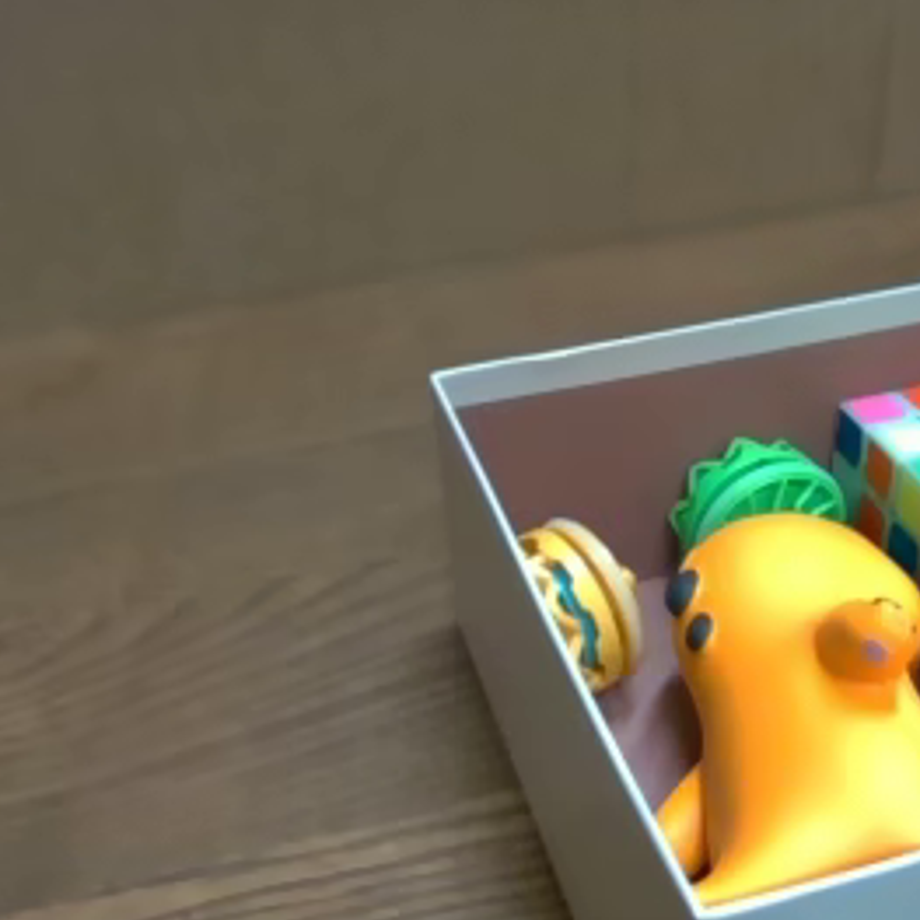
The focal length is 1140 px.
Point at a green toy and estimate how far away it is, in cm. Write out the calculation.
Location: (764, 477)
Edge pixels: (683, 498), (828, 474)
Apparent span = sqrt((828 - 683)^2 + (498 - 474)^2) = 147 px
Actual span ≈ 4.4 cm
Distance = focal length * actual span / apparent span = 1140 * 4.4 / 147 = 34.1 cm
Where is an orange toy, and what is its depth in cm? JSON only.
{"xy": [827, 788], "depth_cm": 23.3}
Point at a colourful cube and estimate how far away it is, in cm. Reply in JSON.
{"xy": [911, 435], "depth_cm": 34.2}
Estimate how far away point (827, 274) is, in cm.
57.0
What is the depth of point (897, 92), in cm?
61.1
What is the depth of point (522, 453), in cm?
33.7
